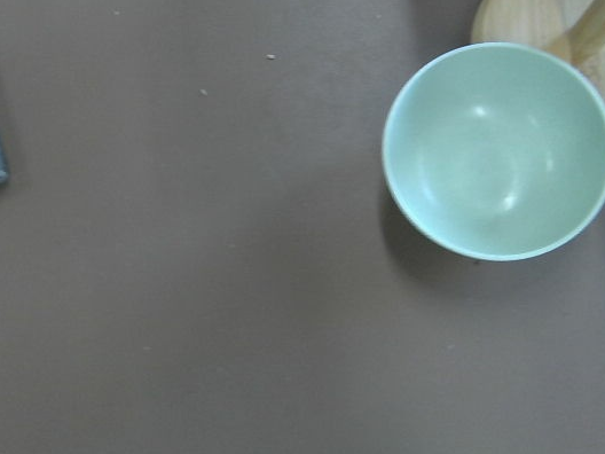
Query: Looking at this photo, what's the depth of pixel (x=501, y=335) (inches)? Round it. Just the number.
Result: 14
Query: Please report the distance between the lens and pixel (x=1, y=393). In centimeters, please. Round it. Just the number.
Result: 39
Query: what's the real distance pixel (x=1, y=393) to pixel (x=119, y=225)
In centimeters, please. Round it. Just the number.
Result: 15
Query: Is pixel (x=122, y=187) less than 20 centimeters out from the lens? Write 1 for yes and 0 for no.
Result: 0
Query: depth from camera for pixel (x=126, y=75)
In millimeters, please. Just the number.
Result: 413
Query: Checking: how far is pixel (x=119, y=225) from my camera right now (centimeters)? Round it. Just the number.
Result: 40
